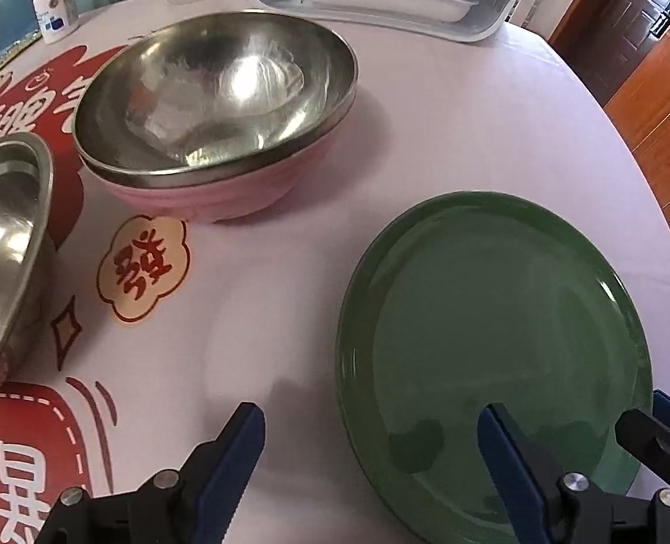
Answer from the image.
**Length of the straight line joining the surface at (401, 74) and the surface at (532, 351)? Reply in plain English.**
Straight-line distance, the surface at (401, 74) to the surface at (532, 351): 8.7 in.

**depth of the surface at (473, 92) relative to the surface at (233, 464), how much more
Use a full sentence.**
From the viewpoint, the surface at (473, 92) is farther than the surface at (233, 464) by approximately 6.6 in.

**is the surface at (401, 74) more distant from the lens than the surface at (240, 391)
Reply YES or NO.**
YES

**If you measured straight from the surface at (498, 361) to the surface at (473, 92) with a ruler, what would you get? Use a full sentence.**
The estimated distance from the surface at (473, 92) to the surface at (498, 361) is 8.8 in.

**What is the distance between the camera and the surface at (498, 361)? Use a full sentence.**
The distance from the camera to the surface at (498, 361) is 5.6 in.

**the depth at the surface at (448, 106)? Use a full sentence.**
The surface at (448, 106) is at a depth of 9.2 in.

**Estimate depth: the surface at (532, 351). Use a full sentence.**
The z-distance from the camera to the surface at (532, 351) is 5.7 in.

